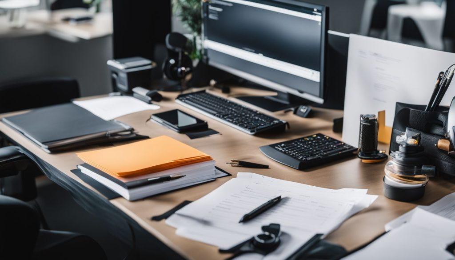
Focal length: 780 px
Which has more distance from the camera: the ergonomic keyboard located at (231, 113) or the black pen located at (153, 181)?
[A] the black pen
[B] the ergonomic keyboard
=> B
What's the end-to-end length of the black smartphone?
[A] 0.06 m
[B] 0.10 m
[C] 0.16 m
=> C
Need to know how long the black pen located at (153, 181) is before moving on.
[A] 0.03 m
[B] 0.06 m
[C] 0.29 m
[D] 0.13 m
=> D
